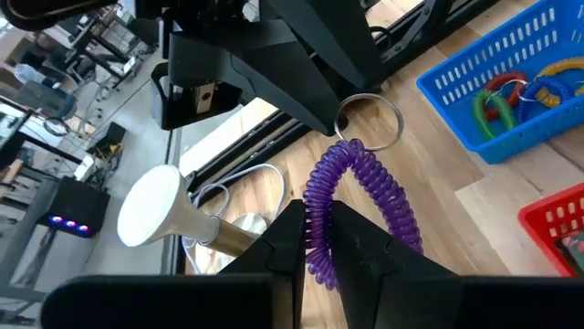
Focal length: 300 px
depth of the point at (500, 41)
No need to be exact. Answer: roughly 29 cm
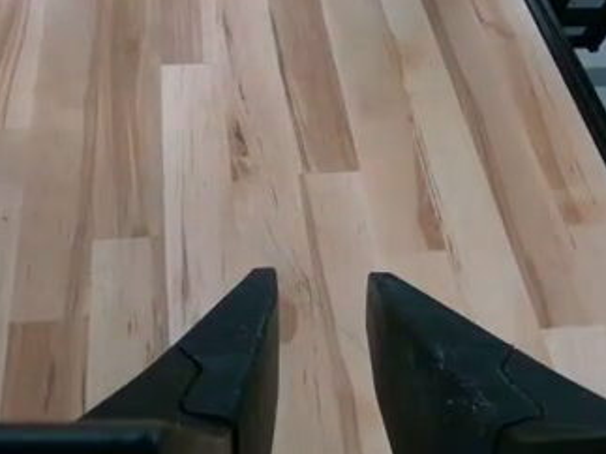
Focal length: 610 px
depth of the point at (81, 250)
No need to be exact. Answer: roughly 36 cm
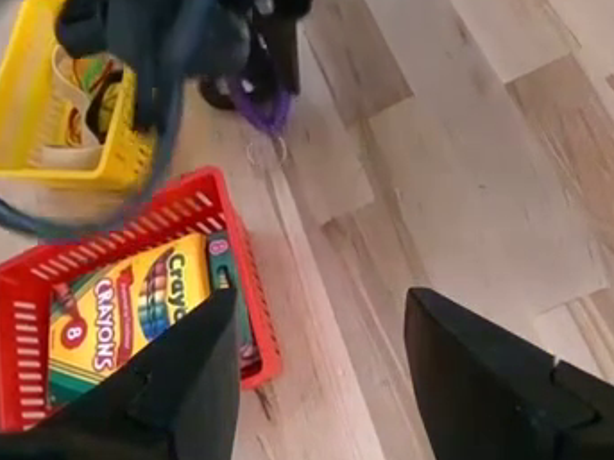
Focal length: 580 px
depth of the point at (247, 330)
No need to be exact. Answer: roughly 29 cm
